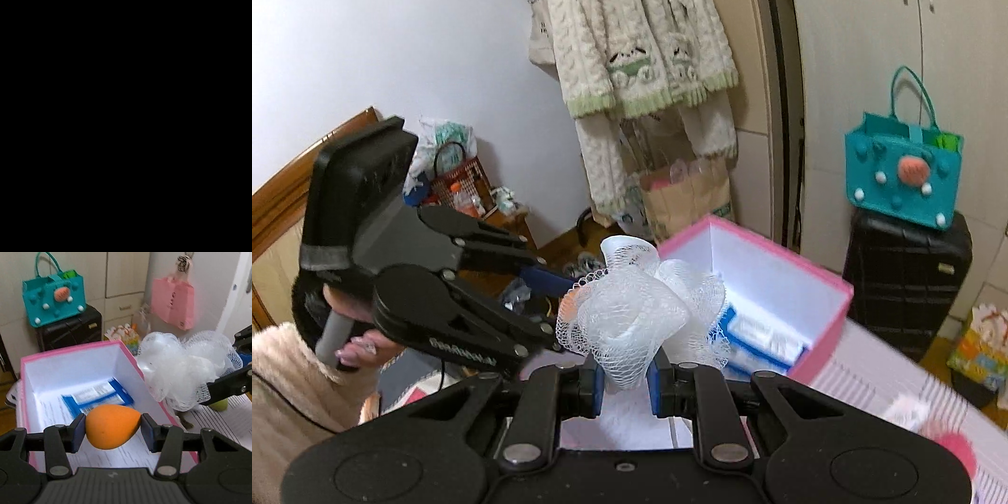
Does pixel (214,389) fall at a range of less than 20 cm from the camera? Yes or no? yes
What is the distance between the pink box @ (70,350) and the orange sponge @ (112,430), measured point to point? 24.4 cm
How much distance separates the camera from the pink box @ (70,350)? 33.9 cm
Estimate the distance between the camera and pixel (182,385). 12.8 cm
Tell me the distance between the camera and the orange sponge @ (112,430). 13.4 cm
